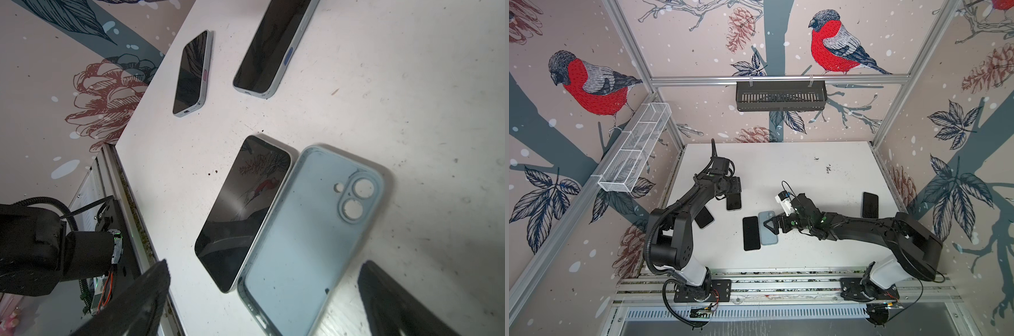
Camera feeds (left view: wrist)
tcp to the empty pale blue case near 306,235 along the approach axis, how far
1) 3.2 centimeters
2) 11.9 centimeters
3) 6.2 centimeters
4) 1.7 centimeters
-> 3
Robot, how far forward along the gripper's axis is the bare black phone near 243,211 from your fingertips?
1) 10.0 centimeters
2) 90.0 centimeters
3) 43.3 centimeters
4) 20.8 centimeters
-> 1
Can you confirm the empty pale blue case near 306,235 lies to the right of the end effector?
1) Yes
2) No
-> 1
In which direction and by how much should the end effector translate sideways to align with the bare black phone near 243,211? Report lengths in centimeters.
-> Left by 2.0 centimeters
